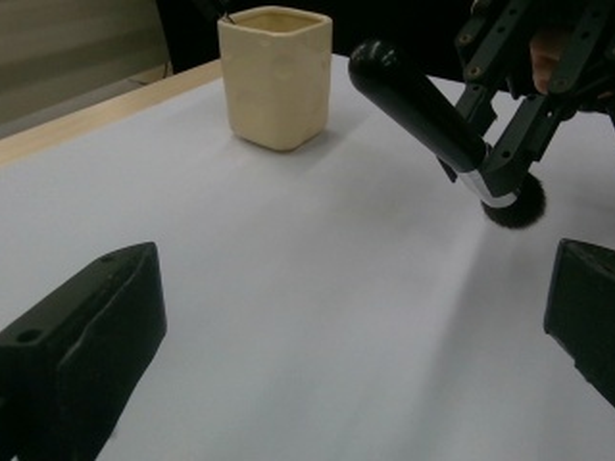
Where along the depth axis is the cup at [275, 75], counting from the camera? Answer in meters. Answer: 0.35 meters
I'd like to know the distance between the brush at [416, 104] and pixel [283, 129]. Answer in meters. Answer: 0.26 meters
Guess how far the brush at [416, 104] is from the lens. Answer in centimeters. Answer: 13 centimeters
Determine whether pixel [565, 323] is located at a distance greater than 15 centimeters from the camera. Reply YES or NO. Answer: NO
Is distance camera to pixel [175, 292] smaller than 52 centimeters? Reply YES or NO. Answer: YES
